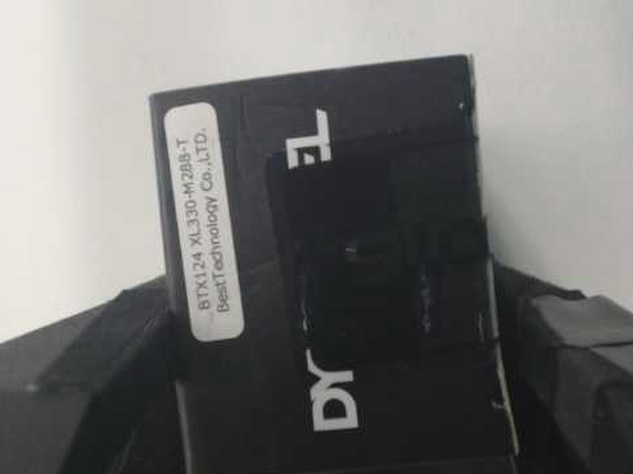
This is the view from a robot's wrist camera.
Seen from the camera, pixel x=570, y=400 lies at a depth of 10 centimeters.
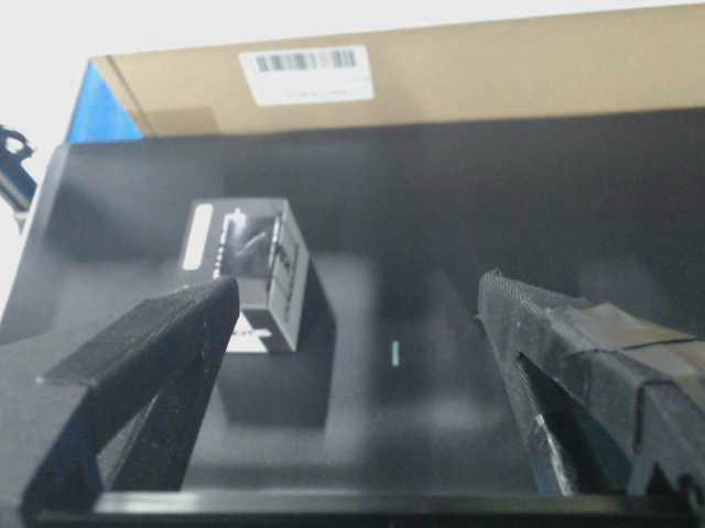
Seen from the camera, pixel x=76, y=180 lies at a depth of 44 centimeters.
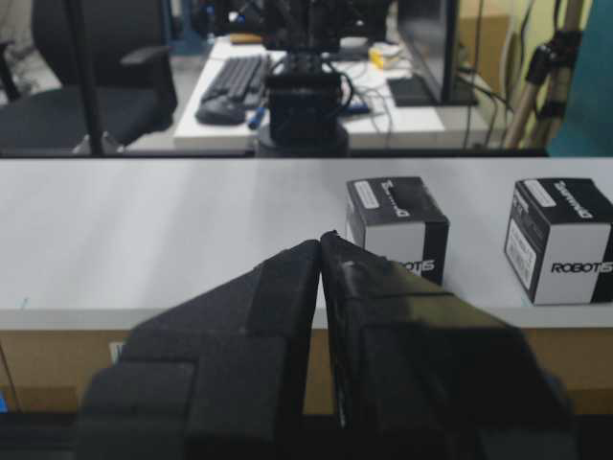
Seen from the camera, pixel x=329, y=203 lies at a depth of 50 centimeters.
